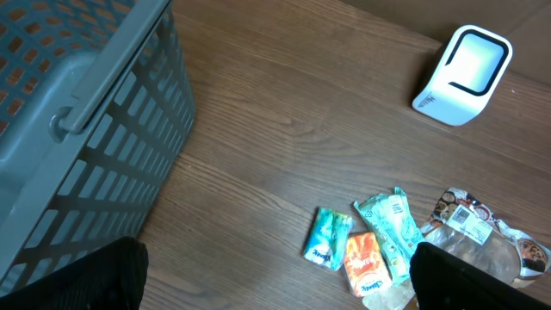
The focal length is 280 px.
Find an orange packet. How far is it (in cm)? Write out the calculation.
Pixel: (370, 280)
Edge pixels: (346, 269), (382, 258)
Apparent size = √((382 - 346)² + (269 - 258)²) = 38 px
Physical size ≈ 5.1 cm
Distance from the camera = focal length × physical size / apparent size = 280 × 5.1 / 38 = 37.6 cm
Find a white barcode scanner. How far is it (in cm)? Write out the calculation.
Pixel: (452, 99)
Edge pixels: (439, 61), (491, 93)
Apparent size = √((491 - 439)² + (93 - 61)²) = 61 px
Physical size ≈ 8.9 cm
Distance from the camera = focal length × physical size / apparent size = 280 × 8.9 / 61 = 40.9 cm
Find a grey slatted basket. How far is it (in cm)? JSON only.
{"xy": [98, 107], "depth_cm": 16.3}
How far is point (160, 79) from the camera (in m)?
0.253
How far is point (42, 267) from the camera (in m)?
0.196
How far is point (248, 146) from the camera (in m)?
0.441
